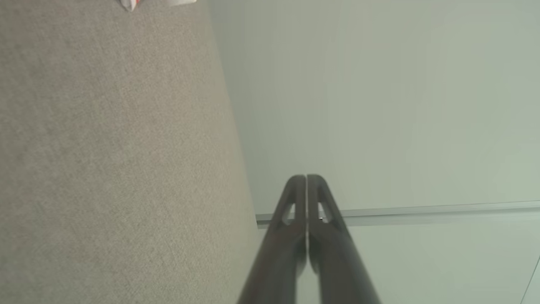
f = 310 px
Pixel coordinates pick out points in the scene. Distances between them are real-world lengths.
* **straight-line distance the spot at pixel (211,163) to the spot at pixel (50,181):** 199 mm
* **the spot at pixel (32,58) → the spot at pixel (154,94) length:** 102 mm
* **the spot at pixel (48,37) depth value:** 171 mm
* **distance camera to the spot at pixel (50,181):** 169 mm
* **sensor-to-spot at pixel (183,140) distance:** 300 mm
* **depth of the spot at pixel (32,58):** 162 mm
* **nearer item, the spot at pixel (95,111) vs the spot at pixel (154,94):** the spot at pixel (95,111)
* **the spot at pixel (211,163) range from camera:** 362 mm
